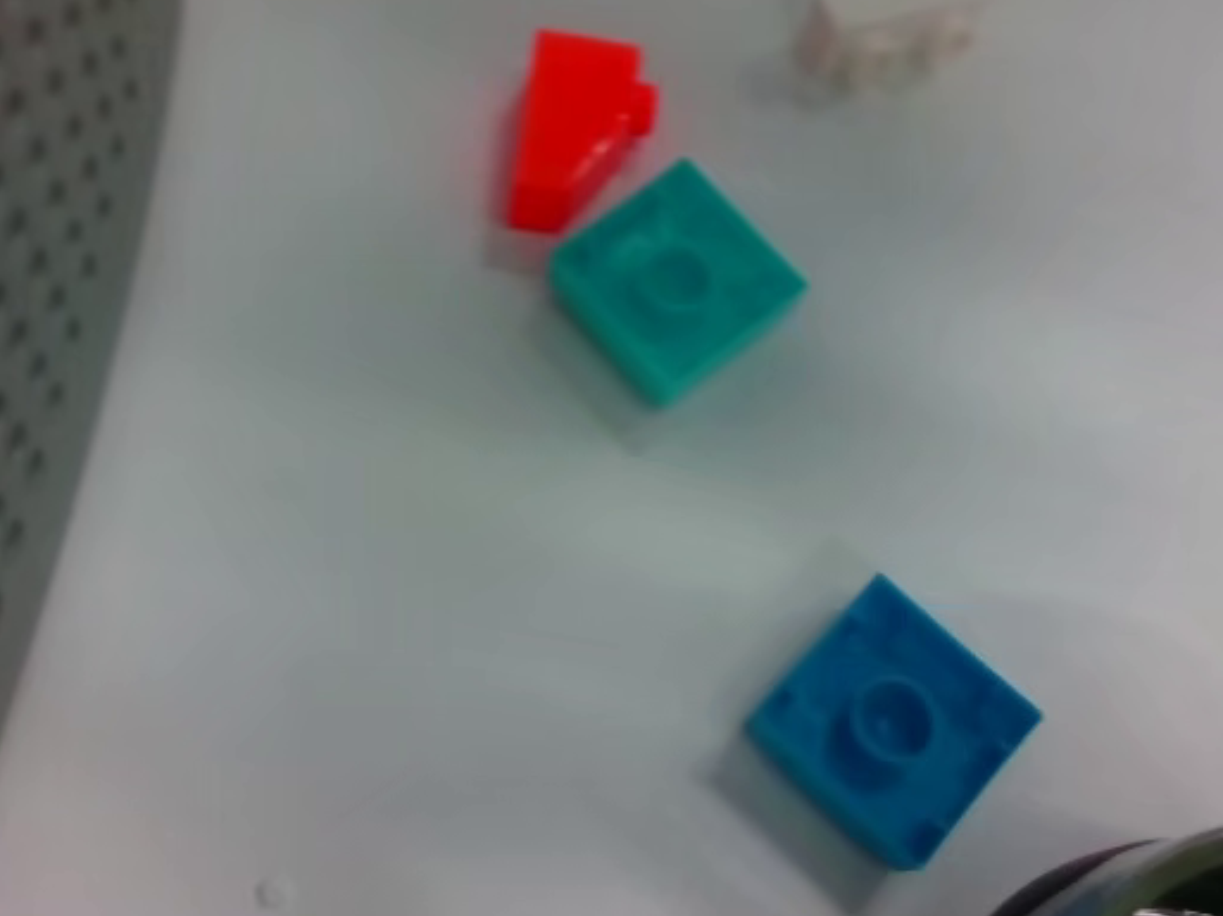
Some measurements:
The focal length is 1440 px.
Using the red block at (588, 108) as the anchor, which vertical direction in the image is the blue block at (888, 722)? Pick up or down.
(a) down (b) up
a
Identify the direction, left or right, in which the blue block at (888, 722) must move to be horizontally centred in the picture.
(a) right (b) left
b
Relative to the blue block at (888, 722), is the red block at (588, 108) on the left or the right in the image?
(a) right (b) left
b
